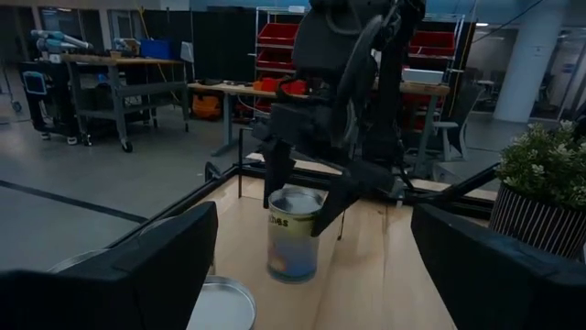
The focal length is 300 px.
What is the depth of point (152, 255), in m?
0.065
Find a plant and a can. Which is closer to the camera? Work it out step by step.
Plant: pixel (542, 169), depth ≈ 46.1 cm
Can: pixel (296, 202), depth ≈ 35.3 cm
Compare the depths: 35.3 < 46.1
Closer to the camera: can
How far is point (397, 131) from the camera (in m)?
0.641
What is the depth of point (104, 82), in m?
3.670
